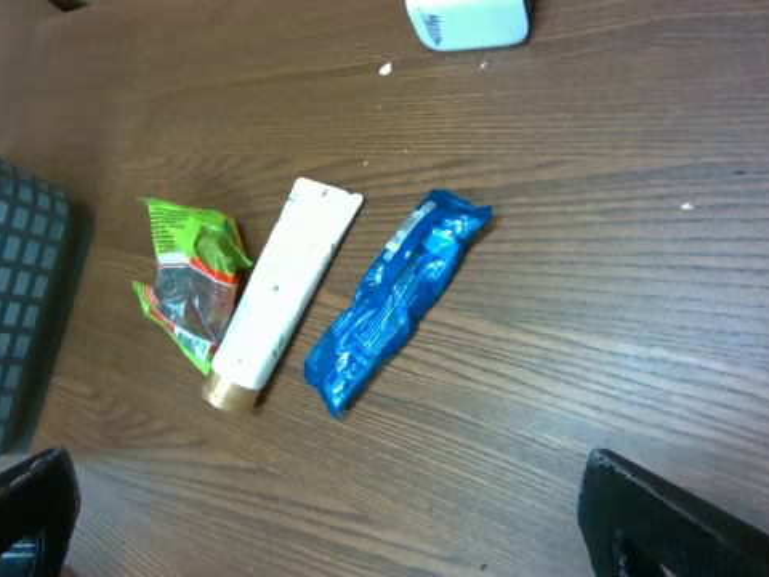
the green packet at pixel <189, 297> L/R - Left.
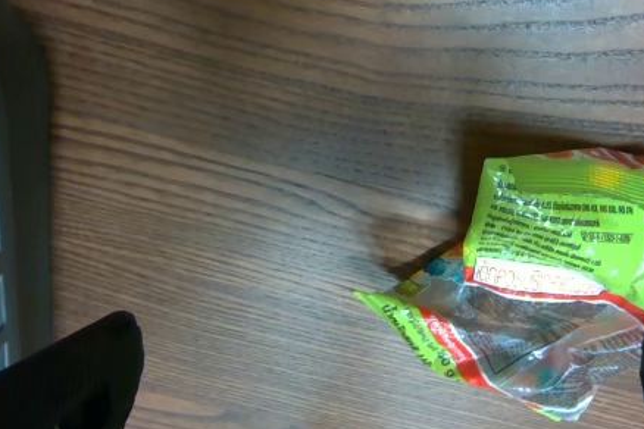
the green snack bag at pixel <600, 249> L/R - Right.
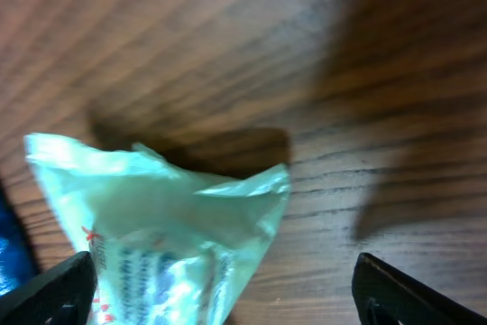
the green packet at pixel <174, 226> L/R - Left.
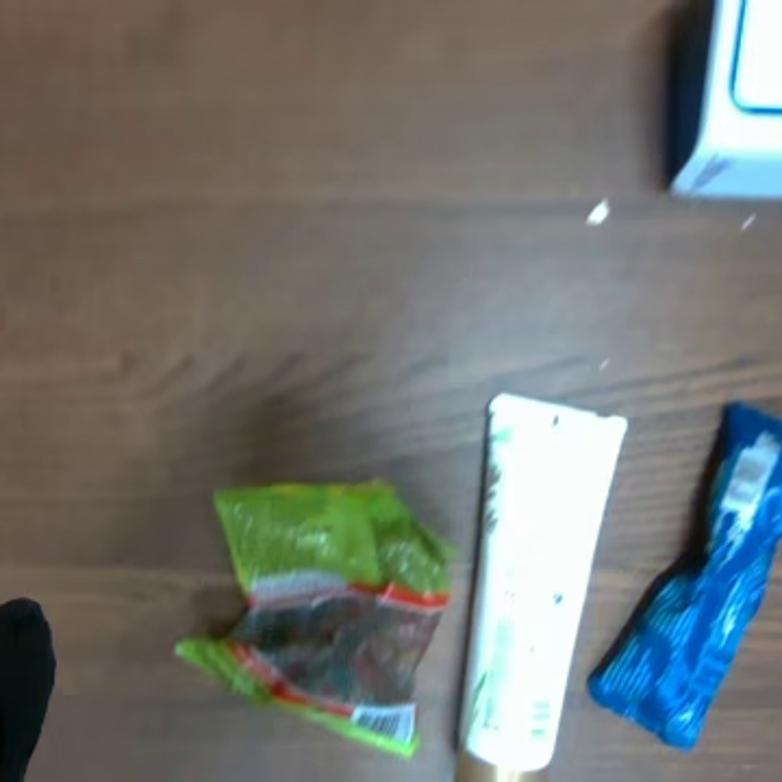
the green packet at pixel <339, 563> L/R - Left.
